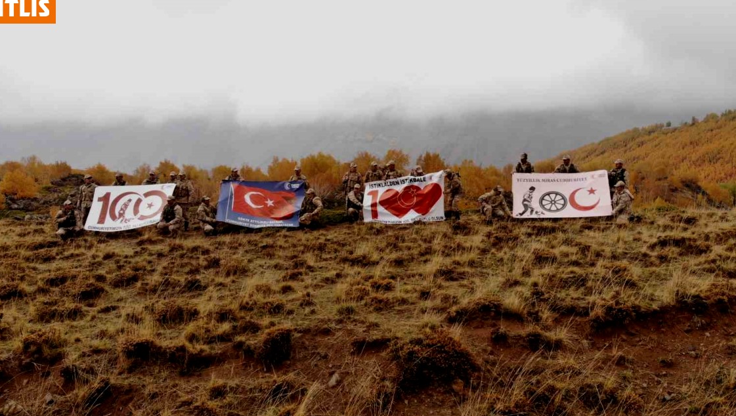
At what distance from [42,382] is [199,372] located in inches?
77.4

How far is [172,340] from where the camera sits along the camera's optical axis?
6.83 m

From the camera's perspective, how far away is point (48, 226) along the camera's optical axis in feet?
59.5

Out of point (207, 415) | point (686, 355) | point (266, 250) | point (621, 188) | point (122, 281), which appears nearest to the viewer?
point (207, 415)

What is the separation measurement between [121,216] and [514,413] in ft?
46.9

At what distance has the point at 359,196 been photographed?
16759 mm

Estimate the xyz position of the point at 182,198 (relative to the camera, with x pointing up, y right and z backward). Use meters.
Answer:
(0.33, -6.40, -16.10)

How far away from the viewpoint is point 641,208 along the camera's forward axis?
65.4ft

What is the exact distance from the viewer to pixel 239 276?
33.1 feet

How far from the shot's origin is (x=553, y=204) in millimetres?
15463

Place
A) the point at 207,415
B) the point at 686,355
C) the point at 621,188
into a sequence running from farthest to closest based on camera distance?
the point at 621,188, the point at 686,355, the point at 207,415

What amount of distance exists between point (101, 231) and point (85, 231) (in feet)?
2.39

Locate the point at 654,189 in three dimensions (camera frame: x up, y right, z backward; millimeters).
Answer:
(1907, 30142, -50338)

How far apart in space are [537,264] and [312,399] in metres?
6.24

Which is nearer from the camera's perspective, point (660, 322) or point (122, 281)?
point (660, 322)

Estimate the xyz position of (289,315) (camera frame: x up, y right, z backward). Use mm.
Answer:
(-1760, -1275, -7679)

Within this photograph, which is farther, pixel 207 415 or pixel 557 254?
pixel 557 254

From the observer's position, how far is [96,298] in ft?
29.1

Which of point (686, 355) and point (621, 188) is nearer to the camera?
point (686, 355)

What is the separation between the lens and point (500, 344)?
6.59 m

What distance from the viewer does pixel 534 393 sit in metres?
5.43

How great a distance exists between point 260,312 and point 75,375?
2.73m

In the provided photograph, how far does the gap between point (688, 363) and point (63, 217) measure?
55.2 ft
